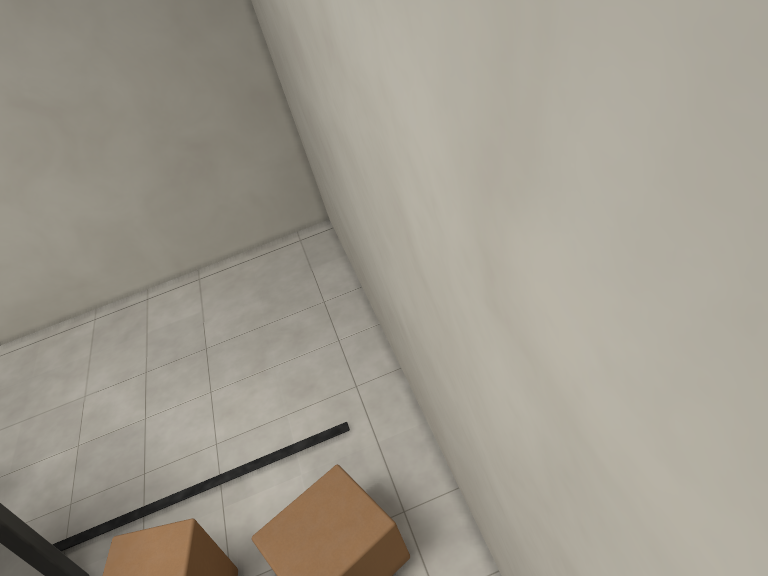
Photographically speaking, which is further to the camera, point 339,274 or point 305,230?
point 305,230

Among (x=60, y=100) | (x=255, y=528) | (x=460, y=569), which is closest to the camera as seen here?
(x=460, y=569)

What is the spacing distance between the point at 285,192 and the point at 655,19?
123.23 inches

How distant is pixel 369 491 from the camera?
6.751 ft

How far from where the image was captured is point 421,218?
0.867 meters

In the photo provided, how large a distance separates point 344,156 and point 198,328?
1.768m

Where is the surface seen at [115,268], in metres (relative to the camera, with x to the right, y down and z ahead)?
(-1.455, -0.106, 3.229)

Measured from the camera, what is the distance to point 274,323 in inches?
112.74

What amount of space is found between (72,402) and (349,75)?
8.000 ft

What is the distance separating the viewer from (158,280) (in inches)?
131.81

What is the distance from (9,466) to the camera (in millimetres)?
2563

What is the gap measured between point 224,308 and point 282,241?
0.561 metres

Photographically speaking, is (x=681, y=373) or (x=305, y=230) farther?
(x=305, y=230)

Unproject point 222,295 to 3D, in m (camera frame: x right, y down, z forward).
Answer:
(-0.851, 0.040, 3.139)

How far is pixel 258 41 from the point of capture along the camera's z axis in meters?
2.800

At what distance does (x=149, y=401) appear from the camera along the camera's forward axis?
2661 millimetres

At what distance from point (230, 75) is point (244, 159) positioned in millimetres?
430

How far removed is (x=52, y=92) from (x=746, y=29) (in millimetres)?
3039

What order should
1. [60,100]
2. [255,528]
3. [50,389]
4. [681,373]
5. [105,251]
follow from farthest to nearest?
[105,251] → [50,389] → [60,100] → [255,528] → [681,373]

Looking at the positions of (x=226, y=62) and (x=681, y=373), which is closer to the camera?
(x=681, y=373)

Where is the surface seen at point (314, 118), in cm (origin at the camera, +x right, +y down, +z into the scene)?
(-22.2, -54.2, 190.7)

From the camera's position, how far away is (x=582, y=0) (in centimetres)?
28.8

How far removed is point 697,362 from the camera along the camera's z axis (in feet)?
1.024
